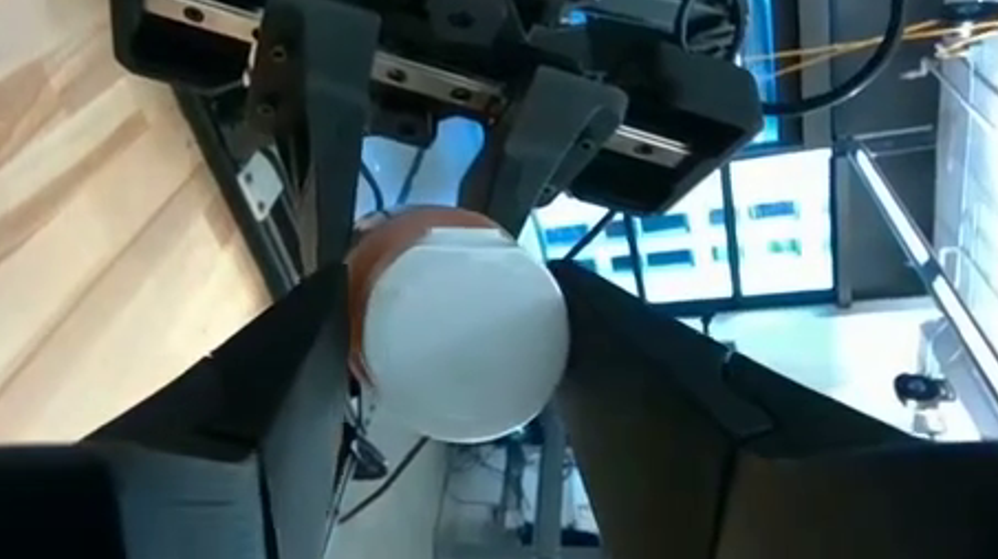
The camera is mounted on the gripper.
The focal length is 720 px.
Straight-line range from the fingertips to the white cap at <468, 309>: 1.6 cm.
